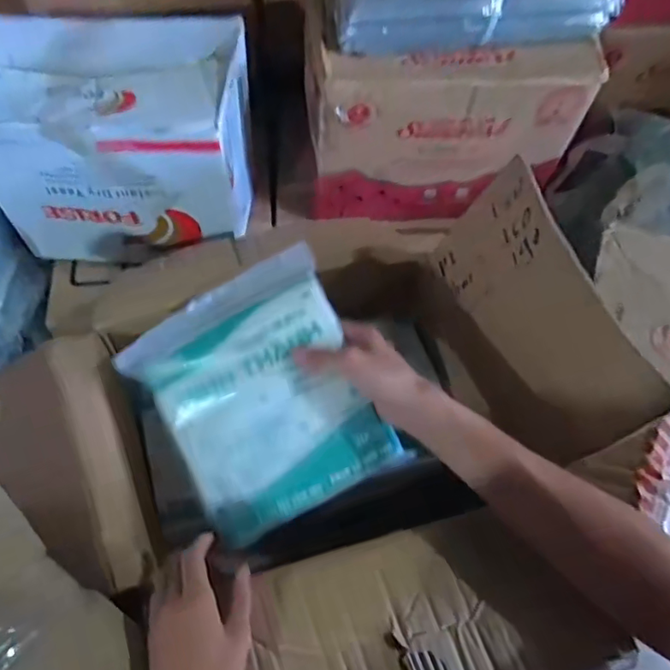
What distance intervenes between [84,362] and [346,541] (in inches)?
15.84

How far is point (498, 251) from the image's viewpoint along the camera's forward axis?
55.6 centimetres

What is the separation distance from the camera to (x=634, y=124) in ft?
2.90

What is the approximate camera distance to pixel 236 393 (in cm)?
50.9

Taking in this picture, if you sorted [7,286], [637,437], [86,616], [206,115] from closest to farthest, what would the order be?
[86,616] < [637,437] < [206,115] < [7,286]

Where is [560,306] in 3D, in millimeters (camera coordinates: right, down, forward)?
(193, -21, 496)

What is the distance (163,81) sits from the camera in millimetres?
643

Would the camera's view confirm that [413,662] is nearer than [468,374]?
Yes

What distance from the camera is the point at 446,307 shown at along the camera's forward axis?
2.101ft

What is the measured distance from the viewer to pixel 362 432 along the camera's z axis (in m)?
0.52

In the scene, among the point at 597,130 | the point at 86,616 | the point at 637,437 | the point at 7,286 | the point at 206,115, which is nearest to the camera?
the point at 86,616

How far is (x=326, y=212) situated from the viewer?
861 millimetres

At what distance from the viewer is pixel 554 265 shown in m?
0.50

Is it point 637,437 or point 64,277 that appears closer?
point 637,437

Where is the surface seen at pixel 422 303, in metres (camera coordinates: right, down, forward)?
(0.103, -0.035, 0.677)

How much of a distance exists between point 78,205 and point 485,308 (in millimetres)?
541

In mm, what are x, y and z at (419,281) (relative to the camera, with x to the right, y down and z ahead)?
(98, -60, 669)

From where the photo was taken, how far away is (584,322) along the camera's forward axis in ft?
1.56

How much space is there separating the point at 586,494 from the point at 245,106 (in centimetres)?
64.8

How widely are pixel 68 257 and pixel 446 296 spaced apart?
0.59 metres

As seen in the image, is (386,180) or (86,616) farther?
(386,180)

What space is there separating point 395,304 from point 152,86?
391 millimetres

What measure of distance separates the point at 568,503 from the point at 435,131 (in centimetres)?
50.9
